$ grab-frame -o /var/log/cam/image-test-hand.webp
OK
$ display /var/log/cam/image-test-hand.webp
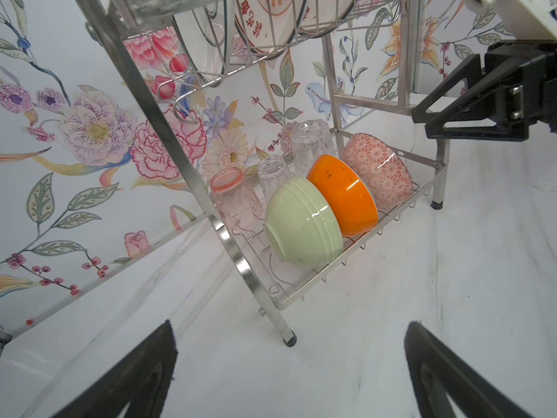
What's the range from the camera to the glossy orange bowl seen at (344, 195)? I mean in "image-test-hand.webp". 274 millimetres.
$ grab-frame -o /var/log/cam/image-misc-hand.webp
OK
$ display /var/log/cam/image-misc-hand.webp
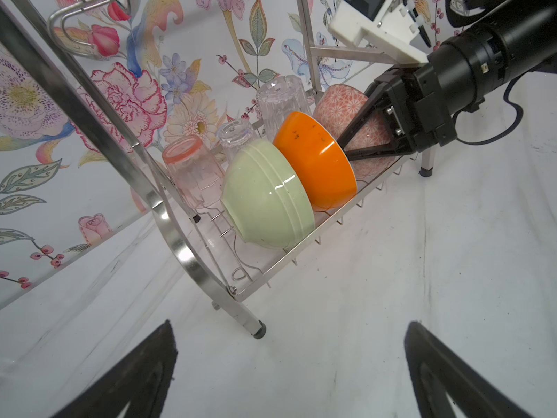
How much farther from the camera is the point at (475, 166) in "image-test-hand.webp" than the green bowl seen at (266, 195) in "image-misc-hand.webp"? 212 millimetres.
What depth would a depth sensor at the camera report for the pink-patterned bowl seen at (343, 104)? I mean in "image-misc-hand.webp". 245 millimetres.
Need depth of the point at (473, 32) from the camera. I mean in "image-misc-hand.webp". 184 millimetres.
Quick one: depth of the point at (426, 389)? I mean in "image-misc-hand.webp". 81 millimetres.
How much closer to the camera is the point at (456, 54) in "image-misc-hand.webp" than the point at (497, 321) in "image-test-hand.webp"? 64 millimetres.
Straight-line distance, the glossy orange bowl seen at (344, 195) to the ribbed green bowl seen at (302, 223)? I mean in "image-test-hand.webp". 61 millimetres.
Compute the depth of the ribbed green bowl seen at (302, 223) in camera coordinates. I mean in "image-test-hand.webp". 258 millimetres.
